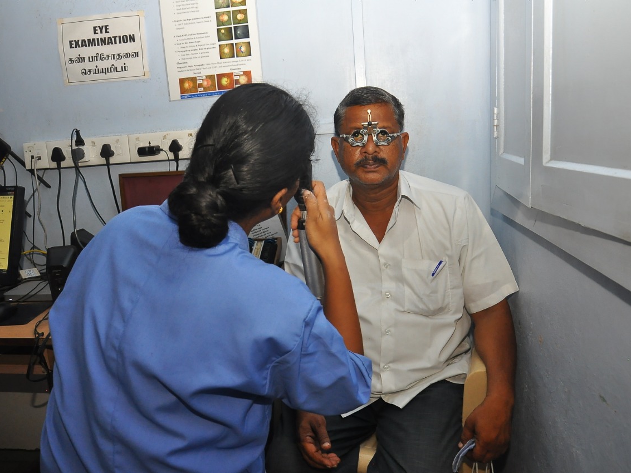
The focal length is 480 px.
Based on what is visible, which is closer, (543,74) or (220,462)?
(220,462)

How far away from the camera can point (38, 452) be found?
2.38 metres

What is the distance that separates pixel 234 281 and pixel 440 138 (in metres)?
1.48

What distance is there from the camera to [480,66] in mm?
1912

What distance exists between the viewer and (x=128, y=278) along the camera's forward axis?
80cm

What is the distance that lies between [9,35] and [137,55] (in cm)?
63

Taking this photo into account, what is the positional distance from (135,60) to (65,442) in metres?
1.71

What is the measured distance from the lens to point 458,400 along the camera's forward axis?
1413 millimetres

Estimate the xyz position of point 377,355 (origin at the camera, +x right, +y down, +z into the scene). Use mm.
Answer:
(190, 368, 1467)

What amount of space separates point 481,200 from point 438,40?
0.67m

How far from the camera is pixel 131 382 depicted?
0.77 meters

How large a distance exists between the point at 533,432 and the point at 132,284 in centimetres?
116

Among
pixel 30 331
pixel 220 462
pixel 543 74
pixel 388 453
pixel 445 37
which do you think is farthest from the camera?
pixel 445 37

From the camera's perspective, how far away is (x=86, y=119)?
218 cm

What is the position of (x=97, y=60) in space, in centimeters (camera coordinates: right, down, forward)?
(-97, -78, 213)

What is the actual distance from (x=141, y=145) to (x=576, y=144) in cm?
178

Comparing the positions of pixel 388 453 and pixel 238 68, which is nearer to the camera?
pixel 388 453

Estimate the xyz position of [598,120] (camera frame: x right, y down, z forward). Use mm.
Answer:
(470, -193, 789)

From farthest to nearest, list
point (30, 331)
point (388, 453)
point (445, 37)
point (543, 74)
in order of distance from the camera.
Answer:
point (445, 37)
point (30, 331)
point (388, 453)
point (543, 74)

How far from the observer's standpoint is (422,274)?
1.48 metres

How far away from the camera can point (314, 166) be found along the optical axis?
2078mm

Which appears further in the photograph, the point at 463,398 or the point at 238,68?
the point at 238,68

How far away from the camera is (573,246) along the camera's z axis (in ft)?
3.13
